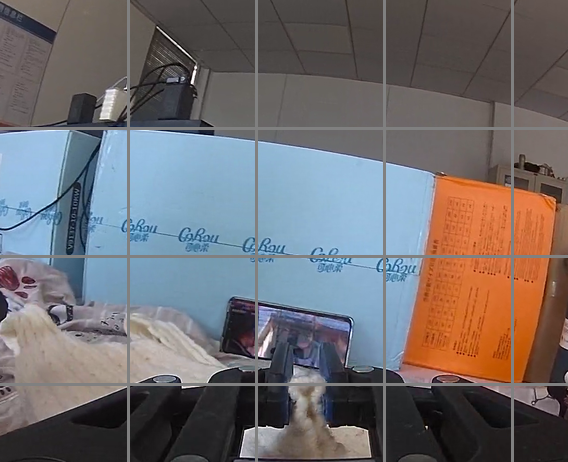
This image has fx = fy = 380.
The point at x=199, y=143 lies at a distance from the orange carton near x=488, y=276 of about 42.6cm.
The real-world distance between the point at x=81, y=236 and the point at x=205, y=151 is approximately 25.7cm.
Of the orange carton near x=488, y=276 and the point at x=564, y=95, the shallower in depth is the orange carton near x=488, y=276.
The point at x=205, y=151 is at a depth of 48.2cm.
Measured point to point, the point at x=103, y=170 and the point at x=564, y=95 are 395.4cm apart.
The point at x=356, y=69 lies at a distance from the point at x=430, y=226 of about 375.9cm.
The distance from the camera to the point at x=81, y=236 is 55.8cm.
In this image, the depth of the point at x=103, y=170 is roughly 48.8cm.
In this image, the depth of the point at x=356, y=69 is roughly 378.9cm.
